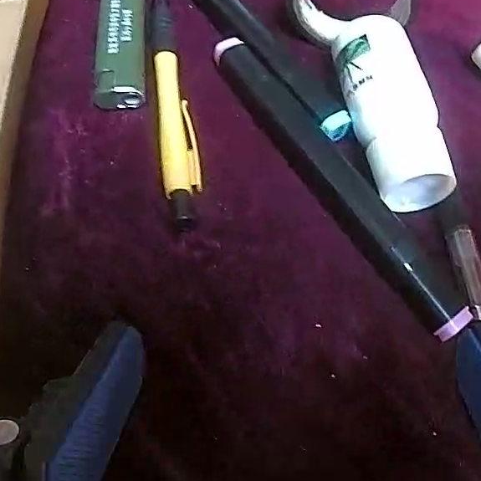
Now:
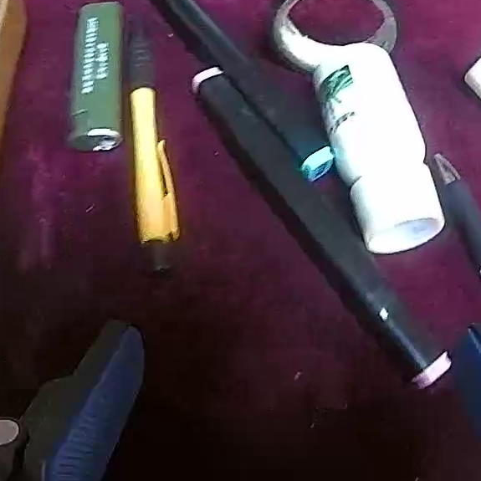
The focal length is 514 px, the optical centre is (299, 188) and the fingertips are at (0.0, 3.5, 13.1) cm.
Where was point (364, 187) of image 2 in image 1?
[379, 148]
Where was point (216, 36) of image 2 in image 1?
[236, 7]
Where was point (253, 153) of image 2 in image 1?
[274, 114]
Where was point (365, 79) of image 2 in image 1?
[382, 47]
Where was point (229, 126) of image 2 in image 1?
[250, 89]
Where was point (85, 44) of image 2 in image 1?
[110, 9]
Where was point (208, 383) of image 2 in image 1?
[226, 335]
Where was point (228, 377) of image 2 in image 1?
[246, 328]
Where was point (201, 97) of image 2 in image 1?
[222, 63]
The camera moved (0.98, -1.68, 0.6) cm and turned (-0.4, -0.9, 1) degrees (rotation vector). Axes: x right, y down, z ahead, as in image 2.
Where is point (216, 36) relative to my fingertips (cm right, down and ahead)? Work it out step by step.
Match in image 1: (236, 7)
Lens distortion: too large to triangulate
Depth by eye ≈ 21.6 cm
Right of the camera ≈ -3.6 cm
Down from the camera ≈ -6.7 cm
From the fingertips = (right, down, depth) - fingertips = (-3.6, -6.7, 21.6) - (0.0, 3.5, 13.1) = (-3.6, -10.2, 8.5) cm
Between the fingers? no
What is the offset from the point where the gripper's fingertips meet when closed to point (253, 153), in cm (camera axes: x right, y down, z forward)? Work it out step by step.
Match in image 1: (274, 114)
Lens distortion: small
With the camera's turn undone = (274, 114) rotated by (0.4, 0.9, -1) degrees = (281, 111)
Parallax in y = 111 - 153 = -42 px
Pixels from centre = 111 - 188 = -77 px
Depth = (focal length × move down - pixels from centre × move ahead) / parallax = (514 × (-1.68) - (-77) × 0.6) / (-42) = (-863.52 - (-46.2)) / (-42) = -817.32 / (-42) = 19.5 cm
Right of the camera = (x - centre x) × depth / focal length = (253 - 299) × 19.5 / 514 = -1.7 cm
Down from the camera = (y - centre y) × depth / focal length = (153 - 188) × 19.5 / 514 = -1.3 cm
From the fingertips = (right, down, depth) - fingertips = (-1.7, -1.3, 19.5) - (0.0, 3.5, 13.1) = (-1.7, -4.8, 6.4) cm
Between the fingers? no
